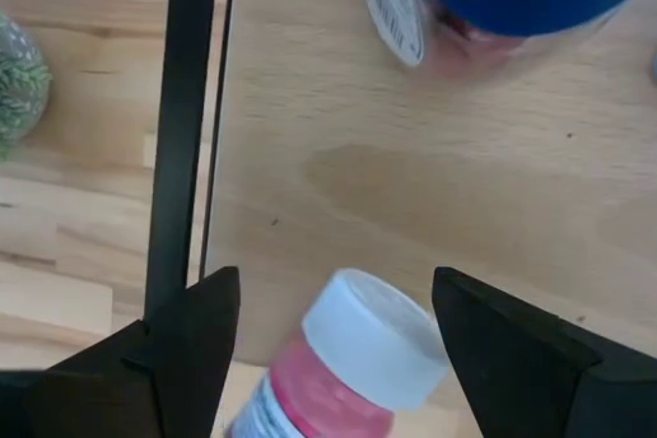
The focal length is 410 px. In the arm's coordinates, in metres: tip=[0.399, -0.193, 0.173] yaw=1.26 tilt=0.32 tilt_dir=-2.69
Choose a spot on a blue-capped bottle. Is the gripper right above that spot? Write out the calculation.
Blue-capped bottle: at (504, 12)
Where the gripper would land: (351, 258)
Error right in the picture ≈ 0.027 m
Error up in the picture ≈ 0.053 m
Picture right, in the arm's axes = (cos(yaw), sin(yaw)) = (cos(1.26), sin(1.26)) = (0.306, 0.952)
Picture up, in the arm's axes = (-sin(yaw), cos(yaw)) = (-0.952, 0.306)
Move = error right · picture right + error up · picture up = 0.027 · (0.306, 0.952) + 0.053 · (-0.952, 0.306) = (-0.042, 0.042) m
Goal = tip + move = (0.399, -0.193) + (-0.042, 0.042) = (0.357, -0.151) m
Distance to move = √((-0.042)² + 0.042²) = 0.059 m
Lined up (within 0.02 m)? 0.059 ≥ 0.02, so no
